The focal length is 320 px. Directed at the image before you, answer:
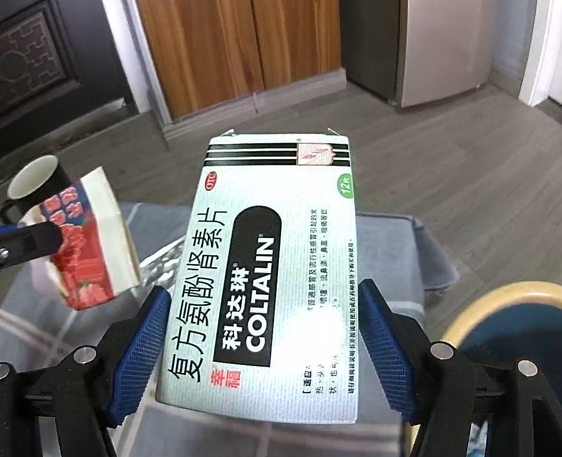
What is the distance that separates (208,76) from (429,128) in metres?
0.661

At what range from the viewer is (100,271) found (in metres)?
0.153

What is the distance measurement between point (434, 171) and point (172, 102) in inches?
28.41

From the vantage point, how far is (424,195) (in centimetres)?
69.0

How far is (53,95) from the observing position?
993mm

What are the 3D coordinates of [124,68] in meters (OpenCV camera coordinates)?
(-0.560, -0.568, 0.953)

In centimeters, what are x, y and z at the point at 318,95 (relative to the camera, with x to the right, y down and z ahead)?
(13.2, -44.5, 101.9)

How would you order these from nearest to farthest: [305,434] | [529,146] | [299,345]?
[299,345], [305,434], [529,146]

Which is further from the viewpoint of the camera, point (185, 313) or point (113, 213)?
point (113, 213)

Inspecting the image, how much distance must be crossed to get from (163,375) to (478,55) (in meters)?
1.306

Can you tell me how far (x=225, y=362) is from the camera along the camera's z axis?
0.333 feet

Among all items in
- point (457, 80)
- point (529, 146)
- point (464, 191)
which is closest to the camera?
point (464, 191)

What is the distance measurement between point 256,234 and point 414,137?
849 millimetres

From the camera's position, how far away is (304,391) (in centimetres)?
9.6

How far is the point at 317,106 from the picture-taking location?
97.9cm

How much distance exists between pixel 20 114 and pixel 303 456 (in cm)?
148.3

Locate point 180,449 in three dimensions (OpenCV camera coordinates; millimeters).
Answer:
(-81, 188, 215)

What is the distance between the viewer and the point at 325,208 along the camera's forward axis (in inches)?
5.13

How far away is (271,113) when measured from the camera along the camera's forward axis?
3.188 ft

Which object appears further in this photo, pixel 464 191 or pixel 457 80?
pixel 457 80

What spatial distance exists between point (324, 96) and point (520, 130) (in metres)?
0.712

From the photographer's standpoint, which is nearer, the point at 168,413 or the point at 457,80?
the point at 168,413

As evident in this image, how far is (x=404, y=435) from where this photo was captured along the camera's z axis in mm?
202
